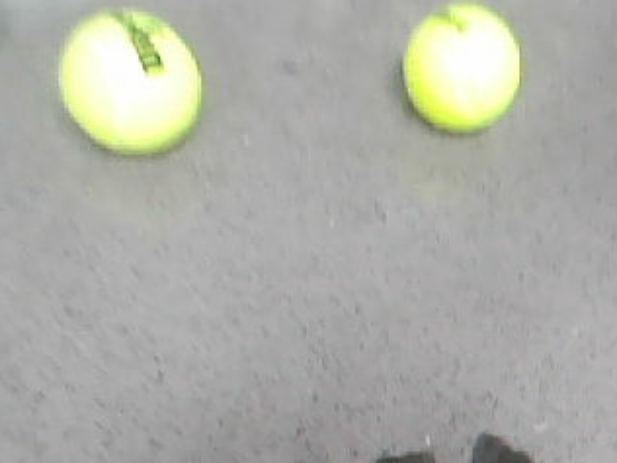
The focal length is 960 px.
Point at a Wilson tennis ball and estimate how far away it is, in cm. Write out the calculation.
Location: (131, 84)
Endpoints: (130, 10), (130, 153)
Apparent size = 153 - 10 = 143 px
Actual size ≈ 7.1 cm
Distance from the camera = focal length · actual size / apparent size = 960 · 7.1 / 143 = 47.7 cm
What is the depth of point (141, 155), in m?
0.512
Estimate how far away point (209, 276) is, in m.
0.481
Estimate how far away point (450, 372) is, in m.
0.479
